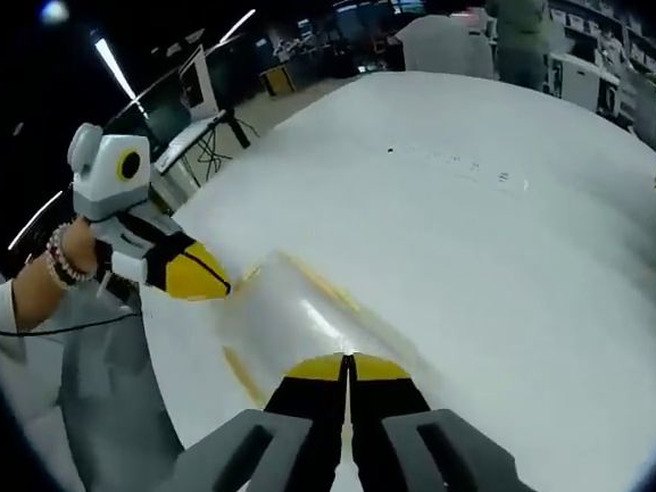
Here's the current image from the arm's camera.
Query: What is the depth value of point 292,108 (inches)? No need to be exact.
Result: 137 in
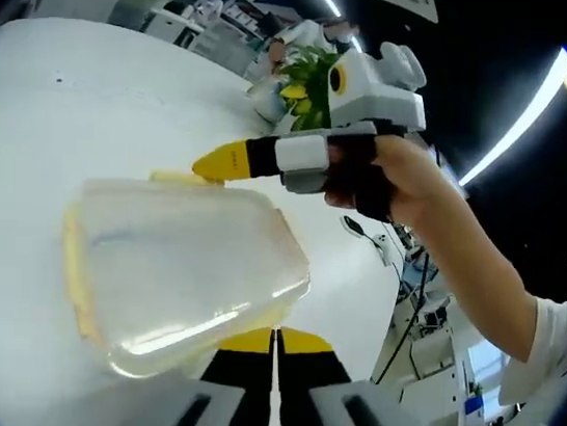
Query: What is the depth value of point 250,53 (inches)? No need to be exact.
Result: 84 in
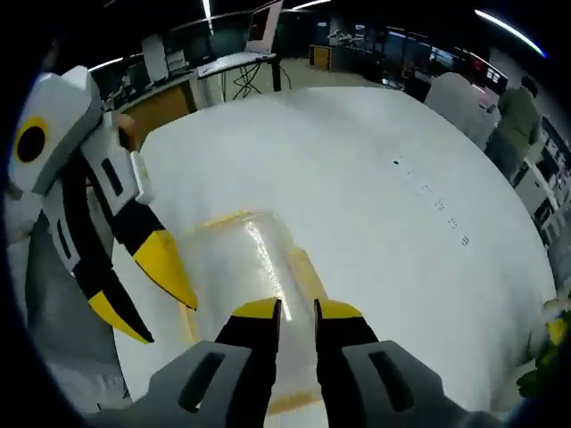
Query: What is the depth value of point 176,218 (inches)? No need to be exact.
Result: 10 in
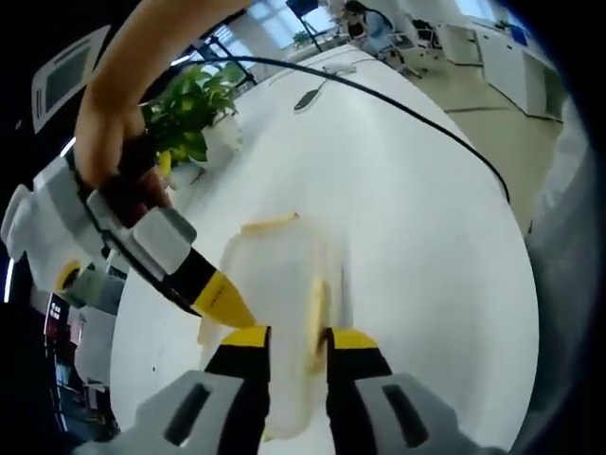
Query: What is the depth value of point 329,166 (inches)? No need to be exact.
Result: 11 in
